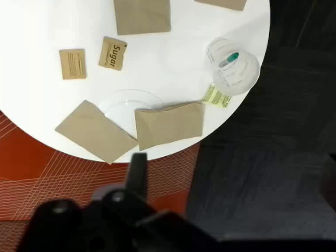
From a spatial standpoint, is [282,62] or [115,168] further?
[282,62]

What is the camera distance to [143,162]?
0.144 meters

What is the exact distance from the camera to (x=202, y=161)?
6.154 feet

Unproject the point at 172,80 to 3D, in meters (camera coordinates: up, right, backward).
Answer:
(0.102, 0.010, -0.715)

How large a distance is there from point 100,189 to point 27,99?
0.602m

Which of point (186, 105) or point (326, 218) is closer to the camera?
point (186, 105)

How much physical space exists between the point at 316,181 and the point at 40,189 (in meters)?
1.715

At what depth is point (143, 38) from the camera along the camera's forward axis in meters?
0.652

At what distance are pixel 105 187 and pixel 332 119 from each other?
4.439ft

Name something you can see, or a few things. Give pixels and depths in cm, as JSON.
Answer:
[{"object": "round white table", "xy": [29, 35], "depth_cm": 61.5}]

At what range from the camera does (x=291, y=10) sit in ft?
4.744

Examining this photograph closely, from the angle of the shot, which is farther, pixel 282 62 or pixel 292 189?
pixel 292 189

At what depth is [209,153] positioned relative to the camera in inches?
72.74

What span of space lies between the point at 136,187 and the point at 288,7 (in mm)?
1525

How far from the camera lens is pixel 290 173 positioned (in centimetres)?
202.9

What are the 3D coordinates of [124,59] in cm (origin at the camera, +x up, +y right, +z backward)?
(13.9, -9.0, -67.1)

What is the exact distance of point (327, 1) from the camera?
1.443 meters

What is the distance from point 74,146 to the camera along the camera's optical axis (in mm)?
771
